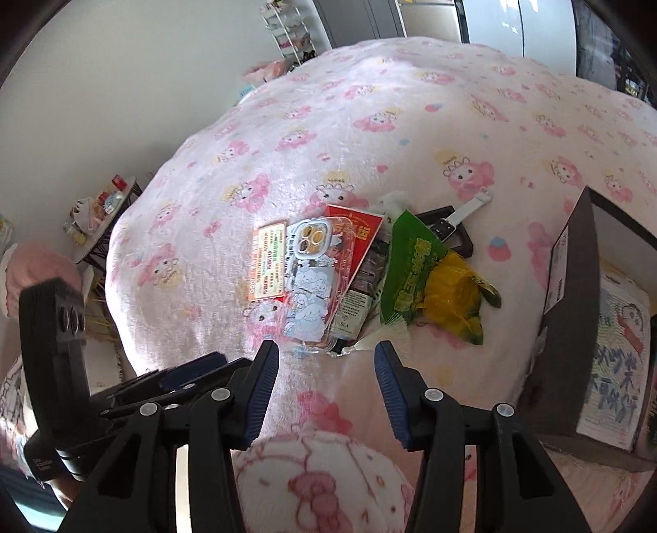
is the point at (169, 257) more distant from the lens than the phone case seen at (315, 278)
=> Yes.
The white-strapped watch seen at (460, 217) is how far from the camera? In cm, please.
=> About 25.8 centimeters.
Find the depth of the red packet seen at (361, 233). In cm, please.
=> About 26.5 centimeters.
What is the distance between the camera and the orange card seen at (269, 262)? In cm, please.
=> About 30.7 centimeters.
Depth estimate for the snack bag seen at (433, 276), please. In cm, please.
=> About 22.2 centimeters.
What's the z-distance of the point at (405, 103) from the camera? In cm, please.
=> About 38.5 centimeters.
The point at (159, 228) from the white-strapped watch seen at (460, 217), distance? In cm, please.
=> About 49.3 centimeters.
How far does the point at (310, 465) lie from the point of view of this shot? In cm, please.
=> About 12.2 centimeters.
